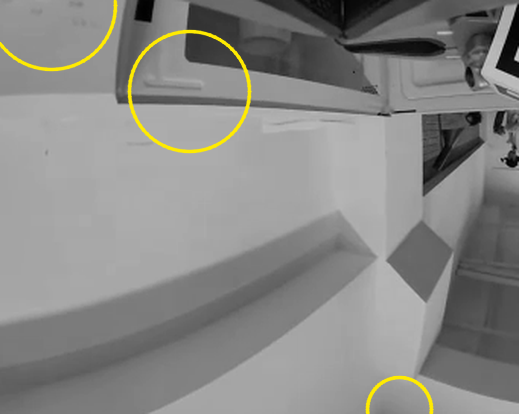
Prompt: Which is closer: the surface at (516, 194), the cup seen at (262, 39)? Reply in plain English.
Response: It's the cup seen at (262, 39).

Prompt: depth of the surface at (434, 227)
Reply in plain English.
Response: Depth: 128.9cm.

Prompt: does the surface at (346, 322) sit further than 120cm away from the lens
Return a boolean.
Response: false

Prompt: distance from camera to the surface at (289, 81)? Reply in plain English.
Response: 19.7cm from the camera.

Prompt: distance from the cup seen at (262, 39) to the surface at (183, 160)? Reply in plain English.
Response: It's about 31.3cm.

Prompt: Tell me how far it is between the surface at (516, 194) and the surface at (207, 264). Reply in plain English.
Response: About 588.8cm apart.

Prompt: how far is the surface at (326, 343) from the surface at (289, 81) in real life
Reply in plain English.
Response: About 69.8cm apart.

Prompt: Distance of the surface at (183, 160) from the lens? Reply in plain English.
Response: The depth is 49.8cm.

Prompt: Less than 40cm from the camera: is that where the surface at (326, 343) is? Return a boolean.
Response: false

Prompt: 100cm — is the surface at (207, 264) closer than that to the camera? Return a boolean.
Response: true

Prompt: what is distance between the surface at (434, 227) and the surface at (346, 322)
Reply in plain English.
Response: Somewhere around 110.2cm.

